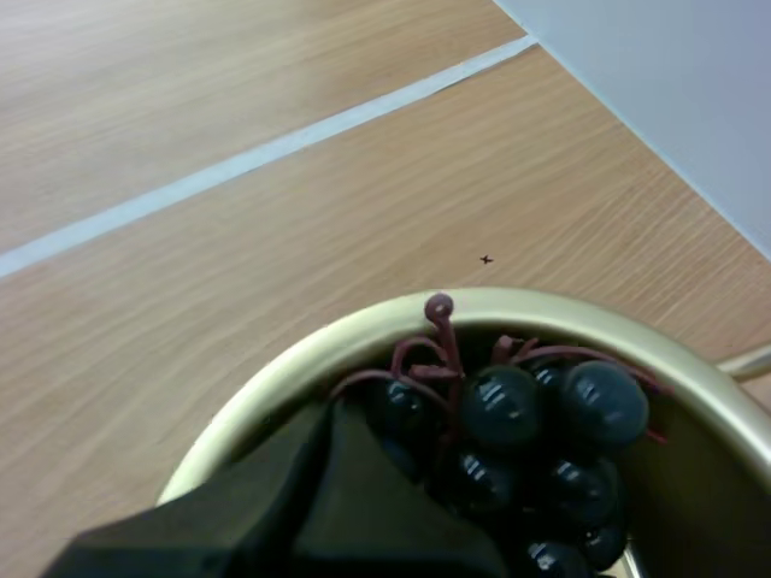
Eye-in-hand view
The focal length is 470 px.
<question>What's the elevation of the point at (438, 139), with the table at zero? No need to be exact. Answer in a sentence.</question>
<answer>Its height is 0 cm.</answer>
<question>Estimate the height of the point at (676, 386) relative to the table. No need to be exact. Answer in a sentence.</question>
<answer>It's 7 cm up.</answer>
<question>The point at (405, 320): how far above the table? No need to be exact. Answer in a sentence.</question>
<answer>It's 7 cm up.</answer>
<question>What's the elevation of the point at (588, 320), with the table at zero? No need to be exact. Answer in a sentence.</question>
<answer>It's 7 cm up.</answer>
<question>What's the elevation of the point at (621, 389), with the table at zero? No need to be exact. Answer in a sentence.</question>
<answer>Its height is 8 cm.</answer>
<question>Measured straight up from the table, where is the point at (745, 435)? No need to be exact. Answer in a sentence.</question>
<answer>Its height is 8 cm.</answer>
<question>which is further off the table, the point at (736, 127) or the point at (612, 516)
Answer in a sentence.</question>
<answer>It's the point at (612, 516).</answer>
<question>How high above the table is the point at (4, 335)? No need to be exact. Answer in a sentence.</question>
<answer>It's 0 cm up.</answer>
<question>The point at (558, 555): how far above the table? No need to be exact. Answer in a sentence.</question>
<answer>It's 7 cm up.</answer>
